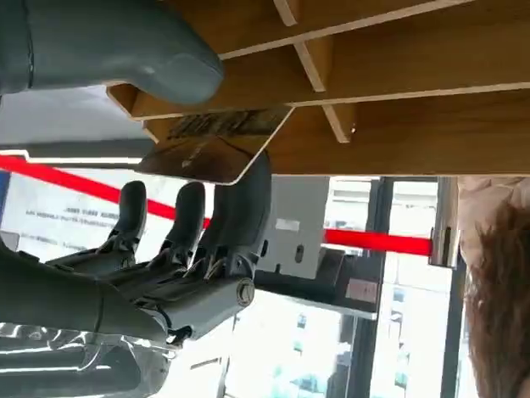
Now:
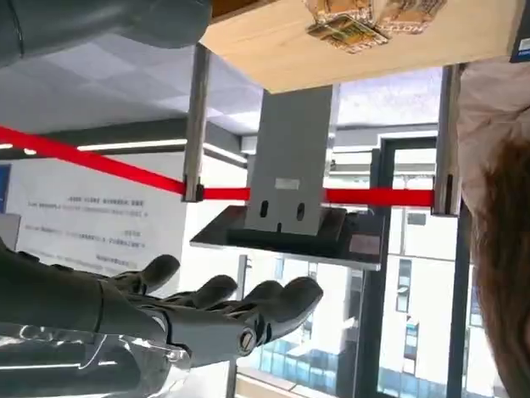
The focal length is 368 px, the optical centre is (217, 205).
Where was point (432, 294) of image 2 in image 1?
[426, 325]
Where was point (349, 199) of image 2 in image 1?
[348, 241]
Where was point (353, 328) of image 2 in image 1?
[345, 354]
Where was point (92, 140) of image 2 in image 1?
[94, 152]
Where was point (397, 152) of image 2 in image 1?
[396, 183]
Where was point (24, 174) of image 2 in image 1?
[23, 182]
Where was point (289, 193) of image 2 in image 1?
[289, 234]
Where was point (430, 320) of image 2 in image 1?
[422, 351]
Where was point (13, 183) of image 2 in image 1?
[12, 190]
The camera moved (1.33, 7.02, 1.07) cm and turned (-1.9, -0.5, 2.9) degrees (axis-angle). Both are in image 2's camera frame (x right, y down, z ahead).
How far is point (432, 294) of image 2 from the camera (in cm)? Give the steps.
Same point in image 1: (426, 325)
Lens distortion: small
Without the rotation = (426, 325) rotated by (1.9, 0.5, -2.9) degrees = (434, 302)
Parallax in y = 302 − 294 = 8 px, too small to triangulate
Depth ≈ 323.0 cm
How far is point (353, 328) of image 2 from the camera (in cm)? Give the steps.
Same point in image 1: (345, 354)
Lens distortion: small
Without the rotation = (345, 354) rotated by (1.9, 0.5, -2.9) degrees = (354, 334)
Parallax in y = 334 − 328 = 6 px, too small to triangulate
Depth ≈ 364.4 cm
